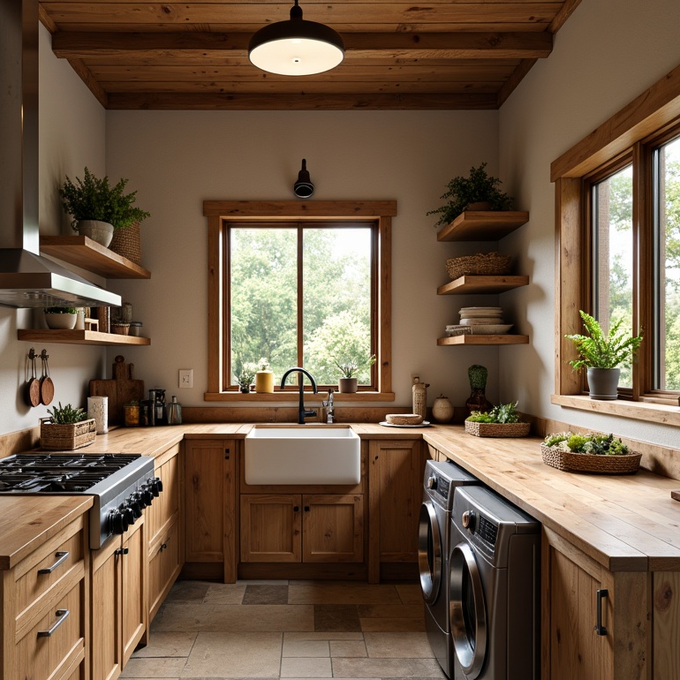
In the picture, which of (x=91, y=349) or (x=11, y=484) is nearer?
(x=11, y=484)

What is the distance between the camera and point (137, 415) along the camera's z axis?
12.8ft

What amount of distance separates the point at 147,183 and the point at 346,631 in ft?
9.64

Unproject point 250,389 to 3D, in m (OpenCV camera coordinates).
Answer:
(-0.59, 0.32, 4.24)

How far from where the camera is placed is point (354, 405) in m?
4.22

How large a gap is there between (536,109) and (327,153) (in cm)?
131

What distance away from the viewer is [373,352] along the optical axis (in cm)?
440

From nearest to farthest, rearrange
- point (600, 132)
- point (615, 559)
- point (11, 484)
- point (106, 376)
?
point (615, 559)
point (11, 484)
point (600, 132)
point (106, 376)

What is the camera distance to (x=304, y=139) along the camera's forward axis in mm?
4257

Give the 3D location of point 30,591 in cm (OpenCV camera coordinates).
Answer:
(-77, 62, 156)

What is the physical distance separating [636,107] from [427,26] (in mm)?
1332

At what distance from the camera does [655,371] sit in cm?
270

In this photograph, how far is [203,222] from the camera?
13.8ft

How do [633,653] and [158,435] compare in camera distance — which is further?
[158,435]

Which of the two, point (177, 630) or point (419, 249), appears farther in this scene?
point (419, 249)

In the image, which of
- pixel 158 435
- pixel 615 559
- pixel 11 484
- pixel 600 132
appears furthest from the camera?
pixel 158 435

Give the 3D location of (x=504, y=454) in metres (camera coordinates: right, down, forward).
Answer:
(0.71, 0.50, 2.89)

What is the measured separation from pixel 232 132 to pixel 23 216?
78.3 inches

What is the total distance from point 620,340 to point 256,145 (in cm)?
258

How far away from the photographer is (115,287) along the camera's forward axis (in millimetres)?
4165

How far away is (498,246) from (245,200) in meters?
1.67

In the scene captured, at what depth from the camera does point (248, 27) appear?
3.37 meters

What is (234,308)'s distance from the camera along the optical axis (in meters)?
4.35
